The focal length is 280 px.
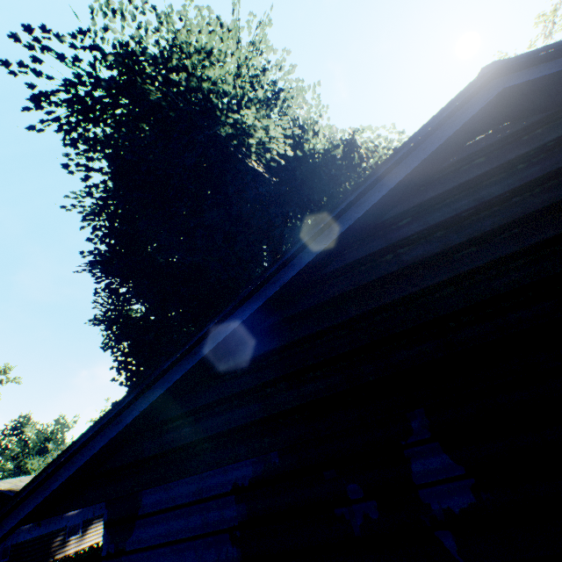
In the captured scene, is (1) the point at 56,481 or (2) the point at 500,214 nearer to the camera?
(2) the point at 500,214

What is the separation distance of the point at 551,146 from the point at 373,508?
11.1 ft

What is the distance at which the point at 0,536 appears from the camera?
9.14ft

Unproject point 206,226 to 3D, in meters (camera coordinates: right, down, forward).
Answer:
(-3.93, -2.91, 14.88)

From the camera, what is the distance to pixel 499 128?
2756 mm

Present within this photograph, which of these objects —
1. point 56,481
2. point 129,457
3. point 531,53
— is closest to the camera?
point 531,53

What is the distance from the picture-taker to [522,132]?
2646mm

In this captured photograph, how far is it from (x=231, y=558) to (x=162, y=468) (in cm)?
106

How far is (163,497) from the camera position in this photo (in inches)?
110

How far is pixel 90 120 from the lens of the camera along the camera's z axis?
1083cm

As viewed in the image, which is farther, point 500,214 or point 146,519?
point 146,519

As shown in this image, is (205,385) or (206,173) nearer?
(205,385)

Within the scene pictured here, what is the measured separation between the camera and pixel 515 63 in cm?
227

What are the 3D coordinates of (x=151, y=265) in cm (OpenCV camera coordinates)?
(-821, -97, 1781)

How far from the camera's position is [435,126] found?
2.38 metres

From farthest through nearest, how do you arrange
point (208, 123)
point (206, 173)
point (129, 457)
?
point (206, 173)
point (208, 123)
point (129, 457)

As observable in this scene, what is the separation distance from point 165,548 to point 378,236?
358 cm

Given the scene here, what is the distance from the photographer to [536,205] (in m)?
2.37

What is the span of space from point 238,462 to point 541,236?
3.24m

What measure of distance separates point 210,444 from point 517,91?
4195 mm

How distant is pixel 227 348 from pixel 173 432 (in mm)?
1084

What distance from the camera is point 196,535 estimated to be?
2.52m

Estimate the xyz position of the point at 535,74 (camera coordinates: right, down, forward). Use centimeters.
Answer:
(204, -166, 225)
